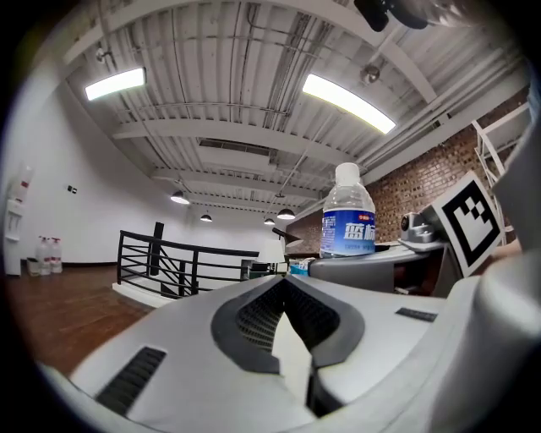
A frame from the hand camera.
If I'm looking through this camera, how far away is point (191,163)?
=> 2.79 m
As seen in the photo, which lies farther from the camera: point (270,132) or point (297,178)?
=> point (297,178)
Give me the depth of point (362,123).
=> 1.51 m
